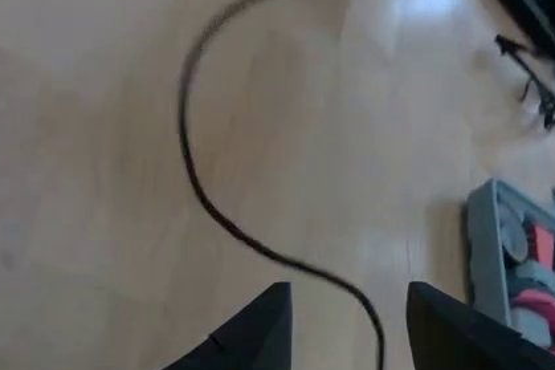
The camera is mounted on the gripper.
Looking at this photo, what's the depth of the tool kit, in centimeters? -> 28.0
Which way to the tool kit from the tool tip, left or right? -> right
